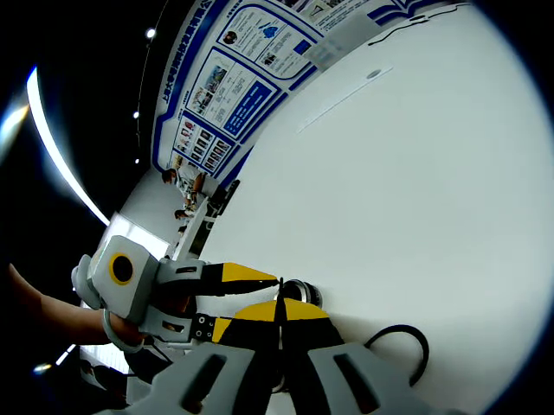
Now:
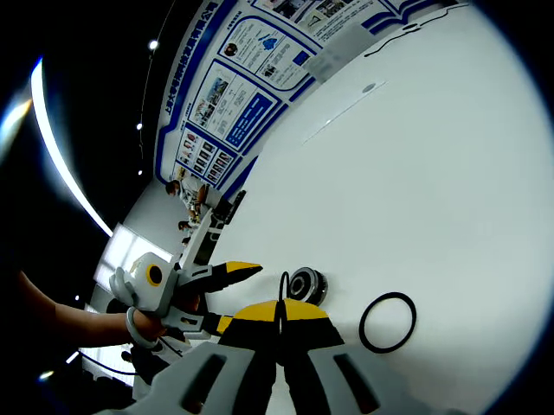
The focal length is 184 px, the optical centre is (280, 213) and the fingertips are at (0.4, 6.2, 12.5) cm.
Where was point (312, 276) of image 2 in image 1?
[304, 292]
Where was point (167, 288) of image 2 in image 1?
[141, 286]
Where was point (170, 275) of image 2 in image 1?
[146, 269]
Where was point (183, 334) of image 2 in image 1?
[168, 344]
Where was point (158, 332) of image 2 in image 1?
[137, 338]
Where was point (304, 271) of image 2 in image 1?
[294, 286]
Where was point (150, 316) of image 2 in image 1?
[124, 320]
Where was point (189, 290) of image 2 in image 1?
[172, 290]
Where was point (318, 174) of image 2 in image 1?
[316, 164]
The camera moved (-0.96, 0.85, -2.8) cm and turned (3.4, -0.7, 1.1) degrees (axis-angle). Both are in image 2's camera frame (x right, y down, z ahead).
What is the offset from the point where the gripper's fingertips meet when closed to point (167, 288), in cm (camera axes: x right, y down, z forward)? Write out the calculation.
In image 1: (141, 286)
Lens distortion: too large to triangulate
Depth by eye ≈ 18.9 cm
Right of the camera ≈ -14.5 cm
Down from the camera ≈ 9.6 cm
Offset = (right, down, depth) - fingertips = (-14.5, 9.6, 18.9) - (0.4, 6.2, 12.5) = (-14.9, 3.4, 6.4) cm
Would the fingertips close on that exact spot? no
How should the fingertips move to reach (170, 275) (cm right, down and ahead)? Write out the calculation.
In image 1: (146, 269)
Lens distortion: too large to triangulate
Depth by eye ≈ 20.5 cm
Right of the camera ≈ -14.7 cm
Down from the camera ≈ 8.3 cm
Offset = (right, down, depth) - fingertips = (-14.7, 8.3, 20.5) - (0.4, 6.2, 12.5) = (-15.1, 2.1, 8.0) cm
Would the fingertips close on that exact spot? no
